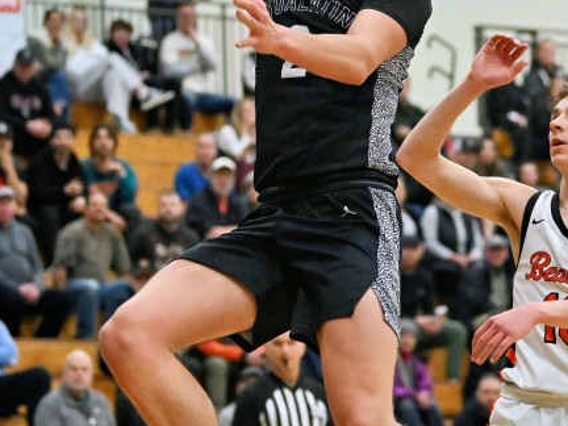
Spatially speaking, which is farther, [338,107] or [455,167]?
[455,167]

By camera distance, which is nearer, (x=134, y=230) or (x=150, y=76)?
(x=134, y=230)

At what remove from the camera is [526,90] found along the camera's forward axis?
2029 cm

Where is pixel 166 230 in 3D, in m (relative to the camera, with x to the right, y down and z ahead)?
(-0.95, 0.14, 15.85)

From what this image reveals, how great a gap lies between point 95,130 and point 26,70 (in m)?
0.90

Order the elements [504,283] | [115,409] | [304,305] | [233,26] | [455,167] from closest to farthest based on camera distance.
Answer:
[304,305] → [455,167] → [115,409] → [504,283] → [233,26]

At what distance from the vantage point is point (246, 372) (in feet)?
43.3

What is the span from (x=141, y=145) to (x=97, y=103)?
2.53 feet

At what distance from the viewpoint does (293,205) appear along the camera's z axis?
18.0ft

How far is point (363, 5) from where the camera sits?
5448 millimetres

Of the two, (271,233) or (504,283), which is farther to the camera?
(504,283)

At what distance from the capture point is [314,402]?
10492mm

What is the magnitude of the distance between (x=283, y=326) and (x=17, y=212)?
35.8 feet

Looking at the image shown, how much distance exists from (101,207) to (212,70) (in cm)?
468

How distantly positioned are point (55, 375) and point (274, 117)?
379 inches

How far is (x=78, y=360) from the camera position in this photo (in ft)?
42.6

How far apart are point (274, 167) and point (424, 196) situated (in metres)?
12.8

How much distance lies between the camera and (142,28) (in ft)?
68.5

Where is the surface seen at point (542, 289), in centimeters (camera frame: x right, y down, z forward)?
(87, 26, 655)

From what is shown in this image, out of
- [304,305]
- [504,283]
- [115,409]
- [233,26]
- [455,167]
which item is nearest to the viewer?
[304,305]

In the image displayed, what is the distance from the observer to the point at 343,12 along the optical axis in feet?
18.0

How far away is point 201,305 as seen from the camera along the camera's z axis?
529 cm

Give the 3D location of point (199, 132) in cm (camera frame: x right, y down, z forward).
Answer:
(-85, -82, 1980)
